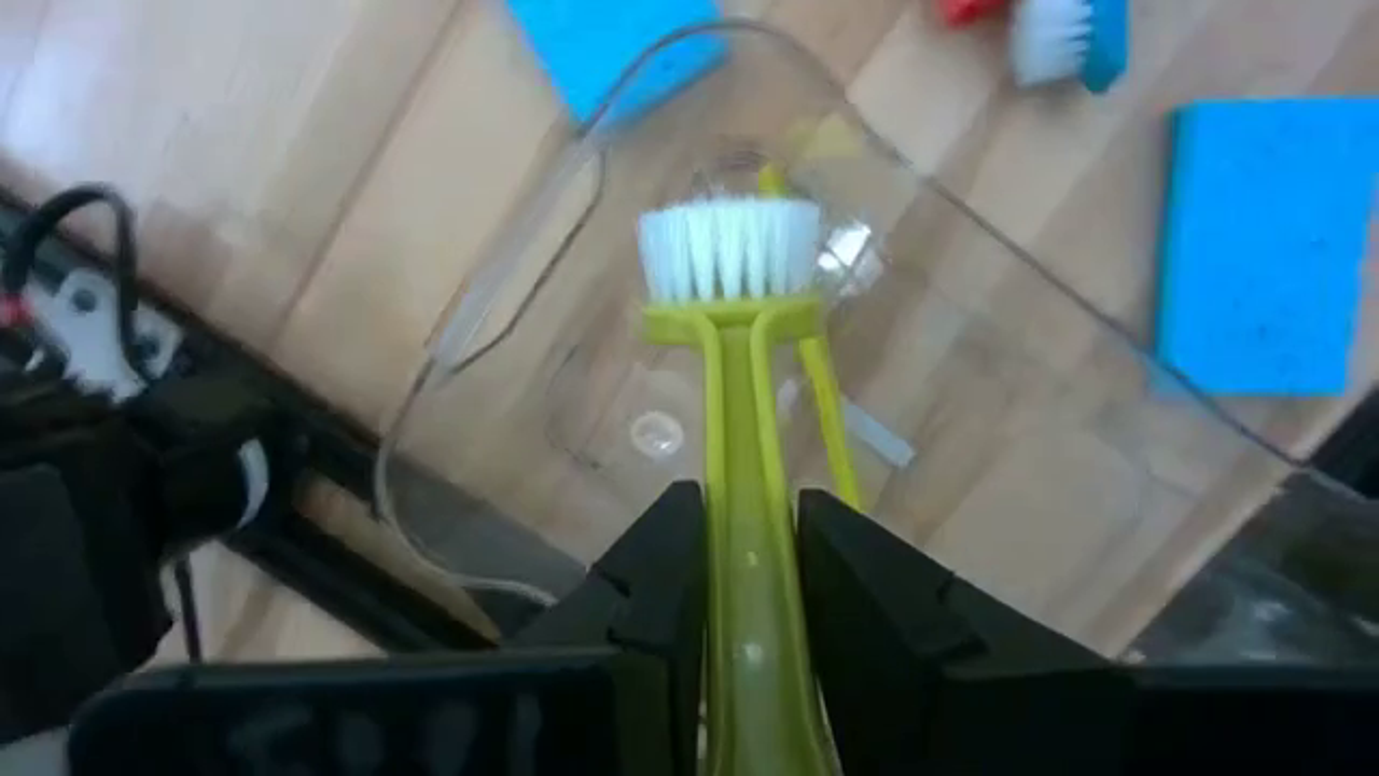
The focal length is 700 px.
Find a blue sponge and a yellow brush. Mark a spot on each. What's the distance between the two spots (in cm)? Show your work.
Blue sponge: at (1276, 158), depth: about 23.7 cm
Yellow brush: at (729, 246), depth: about 12.1 cm
Difference in the image plane: about 20.2 cm
Depth difference = 23.7 - 12.1 = 11.6 cm
Distance = sqrt(difference in the image plane^2 + depth difference^2) = sqrt(20.2^2 + 11.6^2) = 23.3 cm
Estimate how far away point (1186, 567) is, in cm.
28.3
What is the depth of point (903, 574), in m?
0.074
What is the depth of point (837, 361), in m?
0.276
